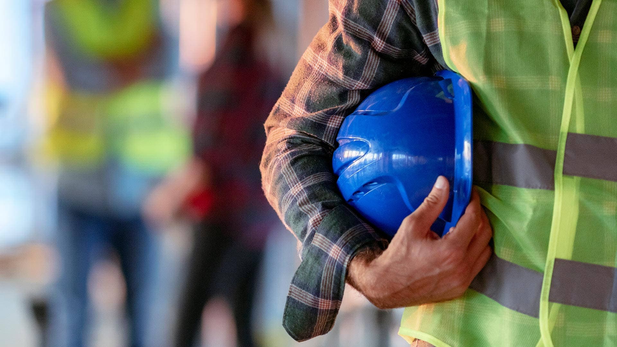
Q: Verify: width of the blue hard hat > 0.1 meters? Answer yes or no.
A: yes
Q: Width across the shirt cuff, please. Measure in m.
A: 0.07 meters
